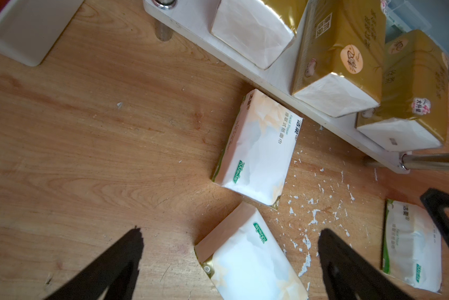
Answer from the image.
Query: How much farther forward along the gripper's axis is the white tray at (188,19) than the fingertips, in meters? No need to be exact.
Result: 0.19 m more.
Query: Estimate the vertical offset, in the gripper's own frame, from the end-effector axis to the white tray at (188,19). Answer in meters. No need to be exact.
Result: The gripper should go 0.11 m up.
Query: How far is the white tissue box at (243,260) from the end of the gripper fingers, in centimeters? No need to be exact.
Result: About 14 cm.
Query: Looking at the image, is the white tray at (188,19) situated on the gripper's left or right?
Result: Left, no doubt.
